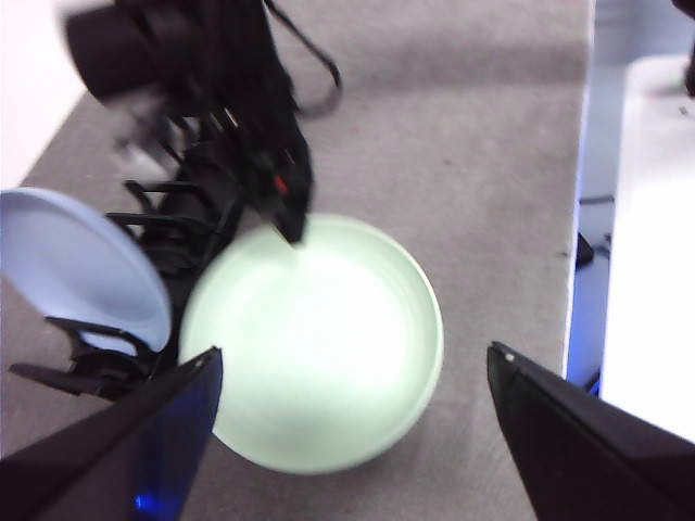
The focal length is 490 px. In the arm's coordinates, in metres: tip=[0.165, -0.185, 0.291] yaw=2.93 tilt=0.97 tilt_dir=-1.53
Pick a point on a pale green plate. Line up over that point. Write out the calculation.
Pale green plate: pixel (324, 326)
Spot straight below the gripper: (489, 497)
Gap right in the image ≈ -0.097 m
Gap up in the image ≈ 0.112 m
Image right, in the arm's axes = (cos(yaw), sin(yaw)) = (cos(2.93), sin(2.93)) = (-0.978, 0.210)
Image up, in the arm's axes = (-sin(yaw), cos(yaw)) = (-0.210, -0.978)
Move = gap right * image right + gap up * image up = -0.097 * (-0.978, 0.210) + 0.112 * (-0.210, -0.978) = (0.071, -0.130) m
New position = tip + move = (0.165, -0.185) + (0.071, -0.130) = (0.236, -0.315) m
Distance to move = sqrt(0.071^2 + (-0.130)^2) = 0.148 m
Already lined up (within 0.02 m)? 0.148 >= 0.02, so no
